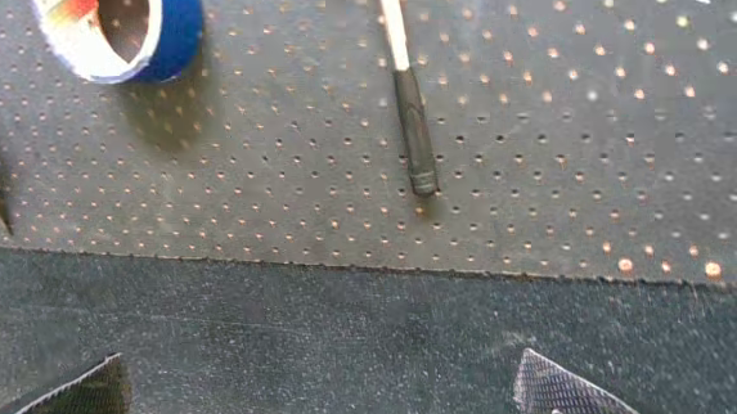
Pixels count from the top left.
In the gripper's camera frame: up or down to point at the tape roll? Use a full sentence.
Answer:
Aiming the end effector at the tape roll requires, in the camera image, a move up.
In the gripper's camera frame: up or down to point at the black handle near (409, 100)? Use a full sentence.
Answer:
Aiming the end effector at the black handle near (409, 100) requires, in the camera image, a move up.
Robot, how far forward along the tool axis is the tape roll from your fingertips (cm)? Round it. Use a full sentence.
Answer:
Along the tool axis, the tape roll sits beyond the tool tip by 26 cm.
In the approach direction, what's the distance between the fingertips and the black handle near (409, 100) (cm)? Round it. Use a full sentence.
Answer:
The forward offset of the black handle near (409, 100) from the gripper's fingertips along the gripper's axis is 21 cm.
